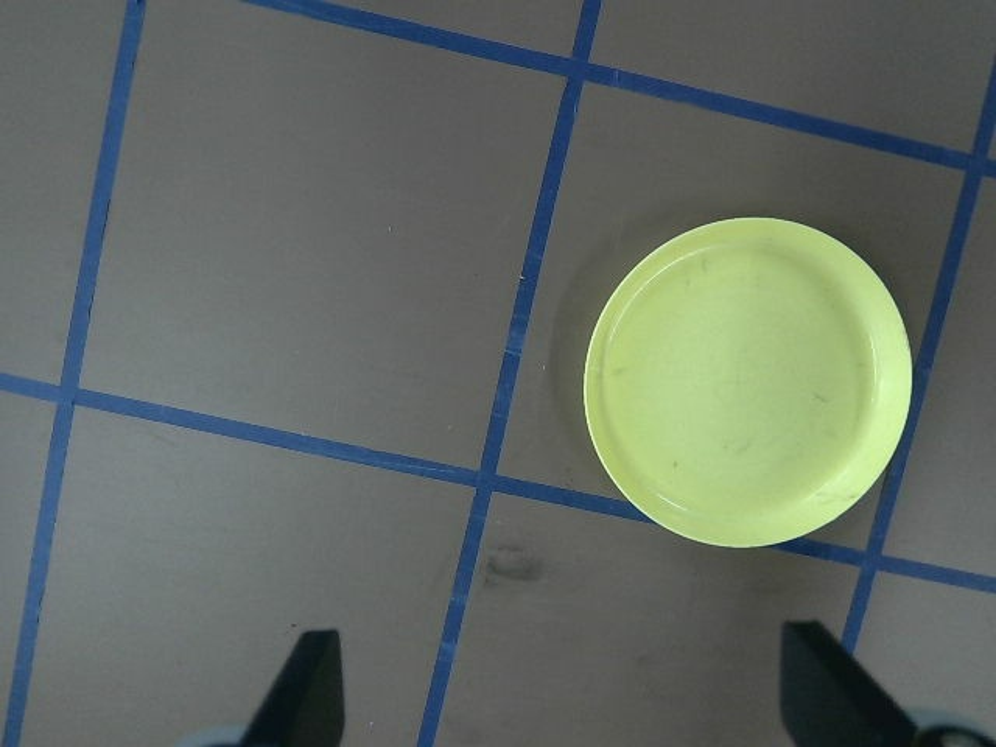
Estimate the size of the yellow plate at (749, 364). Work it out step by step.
Physical size ≈ 18.5 cm
Opposite edges: (747, 218), (747, 545)
Size in the image = 545 − 218 = 327 px
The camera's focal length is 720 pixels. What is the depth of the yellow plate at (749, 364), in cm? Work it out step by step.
Depth = focal length × physical size ÷ size in the image = 720 × 18.5 ÷ 327 = 40.7 cm
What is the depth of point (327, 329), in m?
0.408
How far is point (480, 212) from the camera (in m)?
0.404
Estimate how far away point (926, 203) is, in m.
0.410
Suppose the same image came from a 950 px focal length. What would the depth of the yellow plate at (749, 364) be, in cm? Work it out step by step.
Depth = focal length × physical size ÷ size in the image = 950 × 18.5 ÷ 327 = 53.7 cm
